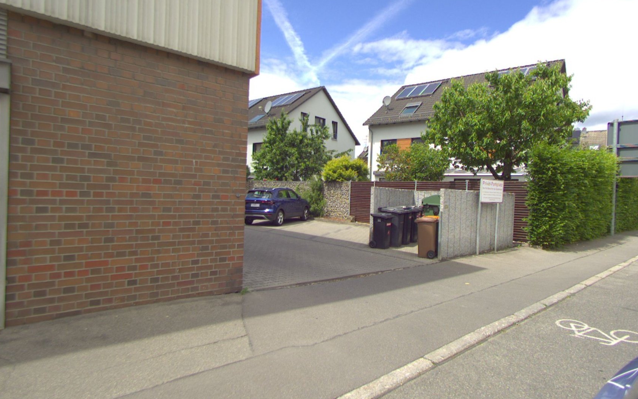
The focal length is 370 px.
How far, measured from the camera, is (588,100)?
41.9ft

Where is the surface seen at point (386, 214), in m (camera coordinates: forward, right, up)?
(9.86, 1.78, -0.37)

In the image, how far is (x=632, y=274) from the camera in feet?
25.6

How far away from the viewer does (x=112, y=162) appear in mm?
4237

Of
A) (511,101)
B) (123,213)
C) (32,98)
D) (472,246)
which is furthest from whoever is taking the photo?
(511,101)

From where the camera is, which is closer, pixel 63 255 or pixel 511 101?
pixel 63 255

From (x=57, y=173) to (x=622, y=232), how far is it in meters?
19.9

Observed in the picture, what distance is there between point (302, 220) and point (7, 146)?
14.3m

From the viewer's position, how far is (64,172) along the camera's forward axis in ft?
12.9

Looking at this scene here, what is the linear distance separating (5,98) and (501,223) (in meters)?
10.9

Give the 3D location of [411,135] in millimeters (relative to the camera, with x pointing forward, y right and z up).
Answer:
(27410, 6764, 4529)

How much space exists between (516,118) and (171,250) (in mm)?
11519

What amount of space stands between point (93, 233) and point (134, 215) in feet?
1.51

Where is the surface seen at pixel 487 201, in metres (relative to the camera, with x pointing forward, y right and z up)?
(10.03, 4.49, -0.06)

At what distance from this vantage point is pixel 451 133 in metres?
13.2

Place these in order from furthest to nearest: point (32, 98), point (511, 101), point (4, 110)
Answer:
1. point (511, 101)
2. point (32, 98)
3. point (4, 110)

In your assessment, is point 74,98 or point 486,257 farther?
point 486,257

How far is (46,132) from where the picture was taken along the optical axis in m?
3.86

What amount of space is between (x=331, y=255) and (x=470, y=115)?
7370 millimetres

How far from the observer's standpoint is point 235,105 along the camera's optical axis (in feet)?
16.9

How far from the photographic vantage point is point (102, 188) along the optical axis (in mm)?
4190

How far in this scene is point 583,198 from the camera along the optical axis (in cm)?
1171

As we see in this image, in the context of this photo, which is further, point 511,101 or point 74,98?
point 511,101
